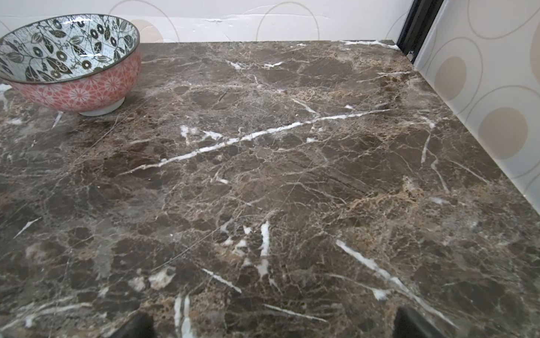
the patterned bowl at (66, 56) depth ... 27 centimeters.
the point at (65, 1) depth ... 35 centimeters.
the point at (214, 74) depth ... 31 centimeters.
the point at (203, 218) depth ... 19 centimeters.
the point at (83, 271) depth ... 16 centimeters.
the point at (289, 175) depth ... 22 centimeters.
